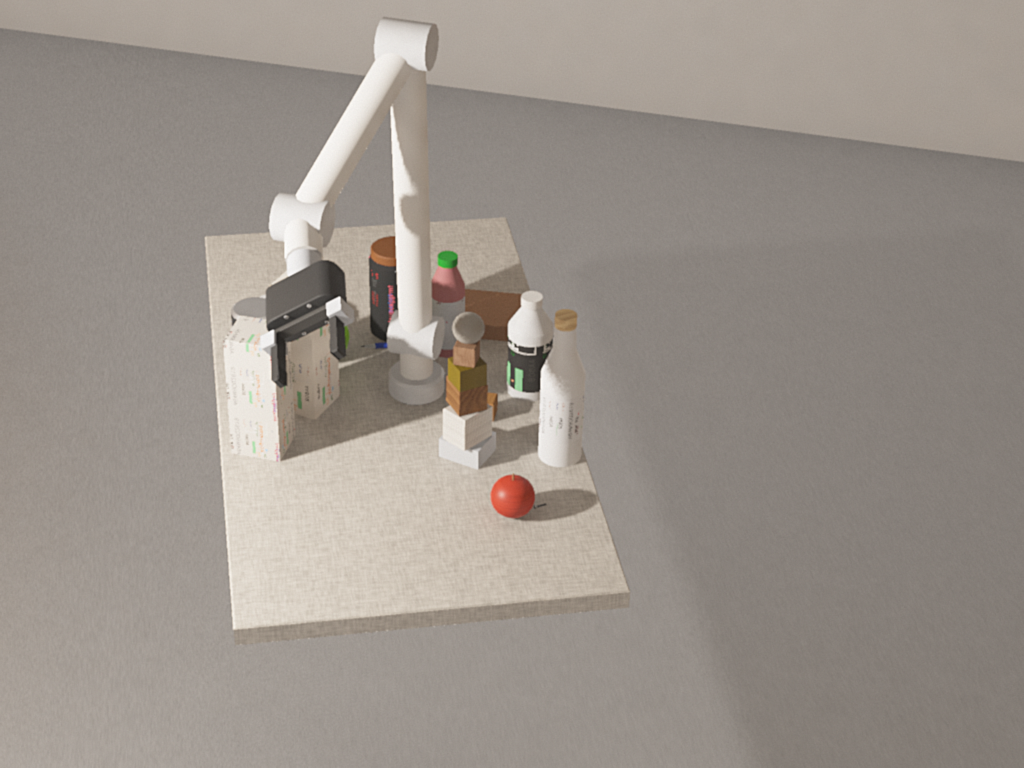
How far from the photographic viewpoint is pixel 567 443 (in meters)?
2.650

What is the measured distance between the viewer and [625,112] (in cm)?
505.4

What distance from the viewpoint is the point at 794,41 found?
4847 mm

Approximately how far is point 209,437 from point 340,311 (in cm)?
157.4

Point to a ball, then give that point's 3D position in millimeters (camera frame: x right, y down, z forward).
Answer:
(468,327), at (-58, -75, 2552)

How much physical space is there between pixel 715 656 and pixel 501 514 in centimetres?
90.9

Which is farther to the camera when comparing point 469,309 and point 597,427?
point 597,427

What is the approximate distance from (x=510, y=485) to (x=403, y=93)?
1.743 ft

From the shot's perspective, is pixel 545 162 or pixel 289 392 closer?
pixel 289 392

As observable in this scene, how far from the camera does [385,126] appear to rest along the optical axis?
4.958 m

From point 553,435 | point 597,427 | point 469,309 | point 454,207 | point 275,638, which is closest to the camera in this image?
point 275,638

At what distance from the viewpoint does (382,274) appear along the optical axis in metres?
2.848

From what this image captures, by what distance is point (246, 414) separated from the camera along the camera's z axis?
2.634m

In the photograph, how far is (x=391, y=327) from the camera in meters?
2.737

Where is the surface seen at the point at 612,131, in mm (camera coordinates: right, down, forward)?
(259, -650, 4963)

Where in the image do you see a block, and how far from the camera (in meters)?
[467,427], 2.625 meters

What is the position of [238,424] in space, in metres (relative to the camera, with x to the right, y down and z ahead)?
(-0.376, 0.056, 2.648)

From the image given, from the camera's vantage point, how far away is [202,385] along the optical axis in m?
3.980

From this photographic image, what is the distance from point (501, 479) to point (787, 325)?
178.7cm
